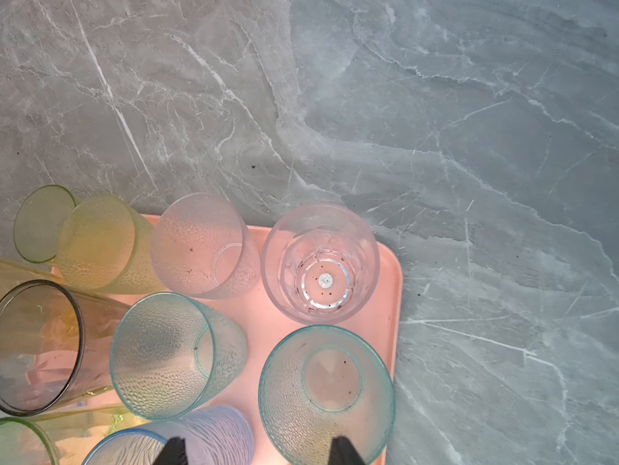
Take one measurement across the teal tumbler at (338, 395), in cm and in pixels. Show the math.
Physical span ≈ 7.9 cm
Edges: (261, 417), (391, 380)
Span in the image = √((391 - 261)² + (417 - 380)²) = 135 px
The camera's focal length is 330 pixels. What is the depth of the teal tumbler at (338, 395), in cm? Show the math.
Depth = focal length · physical span / span in the image = 330 · 7.9 / 135 = 19.3 cm
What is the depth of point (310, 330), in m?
0.205
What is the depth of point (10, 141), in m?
0.468
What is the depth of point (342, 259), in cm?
31.9
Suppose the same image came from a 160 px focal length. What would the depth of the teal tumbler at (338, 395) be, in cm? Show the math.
Depth = focal length · physical span / span in the image = 160 · 7.9 / 135 = 9.4 cm
